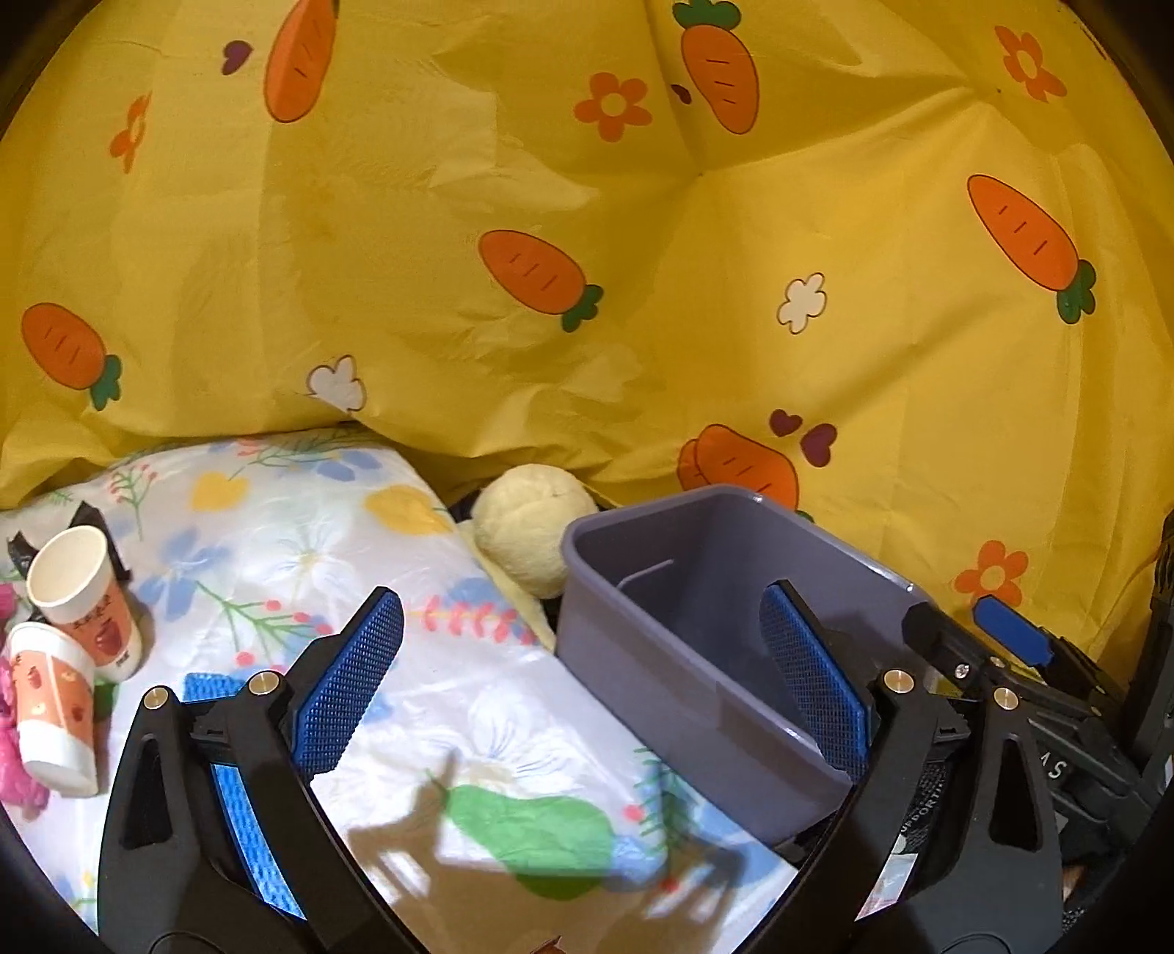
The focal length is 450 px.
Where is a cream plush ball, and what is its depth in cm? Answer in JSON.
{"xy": [523, 511], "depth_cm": 42.5}
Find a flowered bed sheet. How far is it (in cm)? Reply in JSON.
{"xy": [483, 770], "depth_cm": 18.5}
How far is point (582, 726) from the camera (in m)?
0.22
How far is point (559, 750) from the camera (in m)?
0.20
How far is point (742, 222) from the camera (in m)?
0.44
